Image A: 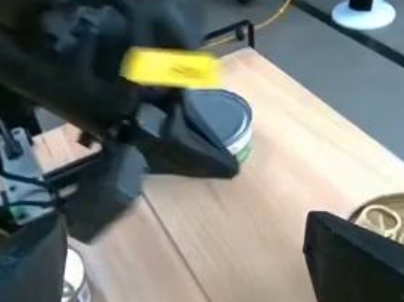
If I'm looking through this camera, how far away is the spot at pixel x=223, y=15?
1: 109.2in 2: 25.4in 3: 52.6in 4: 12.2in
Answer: 1: 109.2in
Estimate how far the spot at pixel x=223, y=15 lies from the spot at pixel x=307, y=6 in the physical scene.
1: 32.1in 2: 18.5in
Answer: 2: 18.5in
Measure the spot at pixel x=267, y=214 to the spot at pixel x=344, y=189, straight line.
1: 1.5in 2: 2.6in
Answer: 2: 2.6in
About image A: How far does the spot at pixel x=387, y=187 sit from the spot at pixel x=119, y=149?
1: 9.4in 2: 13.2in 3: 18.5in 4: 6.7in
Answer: 1: 9.4in
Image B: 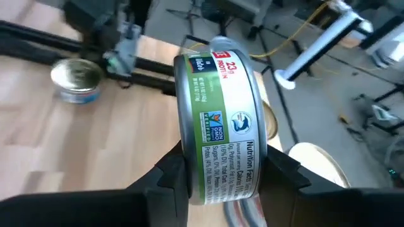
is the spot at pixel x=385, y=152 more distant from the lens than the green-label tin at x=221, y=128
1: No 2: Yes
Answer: 2: Yes
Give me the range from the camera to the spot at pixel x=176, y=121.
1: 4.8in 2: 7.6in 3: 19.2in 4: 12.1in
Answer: 3: 19.2in
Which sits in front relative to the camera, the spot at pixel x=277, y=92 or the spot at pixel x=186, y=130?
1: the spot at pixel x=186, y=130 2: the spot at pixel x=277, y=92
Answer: 1: the spot at pixel x=186, y=130
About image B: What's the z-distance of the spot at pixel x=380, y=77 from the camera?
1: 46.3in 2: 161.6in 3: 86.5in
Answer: 2: 161.6in
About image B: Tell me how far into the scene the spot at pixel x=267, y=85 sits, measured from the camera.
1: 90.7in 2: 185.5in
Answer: 1: 90.7in
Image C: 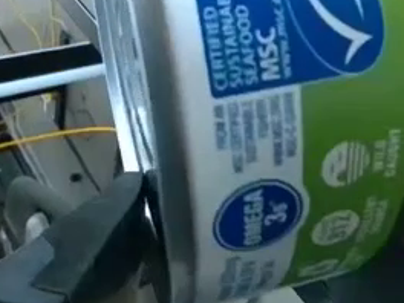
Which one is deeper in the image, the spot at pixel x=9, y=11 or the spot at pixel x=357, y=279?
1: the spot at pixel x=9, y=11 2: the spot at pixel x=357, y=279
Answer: 1: the spot at pixel x=9, y=11
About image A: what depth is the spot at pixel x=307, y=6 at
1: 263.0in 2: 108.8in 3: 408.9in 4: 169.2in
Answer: 2: 108.8in
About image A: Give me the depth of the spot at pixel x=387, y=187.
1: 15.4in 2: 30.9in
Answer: 1: 15.4in
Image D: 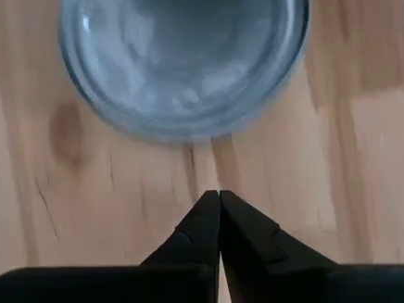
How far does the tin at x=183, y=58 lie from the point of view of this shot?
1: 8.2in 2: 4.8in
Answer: 2: 4.8in
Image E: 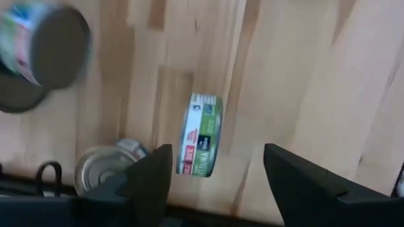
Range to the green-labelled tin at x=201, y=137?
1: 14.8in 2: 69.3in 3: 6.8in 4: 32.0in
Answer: 3: 6.8in
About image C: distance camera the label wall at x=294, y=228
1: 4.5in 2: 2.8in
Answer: 2: 2.8in
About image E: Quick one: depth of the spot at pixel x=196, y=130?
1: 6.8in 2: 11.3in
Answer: 1: 6.8in
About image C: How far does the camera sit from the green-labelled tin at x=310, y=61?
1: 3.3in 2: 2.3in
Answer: 2: 2.3in
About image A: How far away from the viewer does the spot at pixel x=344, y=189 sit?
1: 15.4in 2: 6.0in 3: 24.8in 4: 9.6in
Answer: 1: 15.4in
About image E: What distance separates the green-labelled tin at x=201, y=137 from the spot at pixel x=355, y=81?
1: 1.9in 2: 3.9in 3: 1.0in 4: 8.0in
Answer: 4: 8.0in
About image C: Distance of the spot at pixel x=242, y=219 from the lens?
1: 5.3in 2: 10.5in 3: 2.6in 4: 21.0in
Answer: 3: 2.6in
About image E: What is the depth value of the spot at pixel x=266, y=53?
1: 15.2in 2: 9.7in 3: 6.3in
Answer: 2: 9.7in
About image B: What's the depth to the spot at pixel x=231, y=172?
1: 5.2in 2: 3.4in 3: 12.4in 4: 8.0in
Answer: 2: 3.4in
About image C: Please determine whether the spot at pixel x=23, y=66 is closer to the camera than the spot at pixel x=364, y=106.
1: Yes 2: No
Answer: 2: No
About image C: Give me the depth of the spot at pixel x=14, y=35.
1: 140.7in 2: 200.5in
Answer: 1: 140.7in
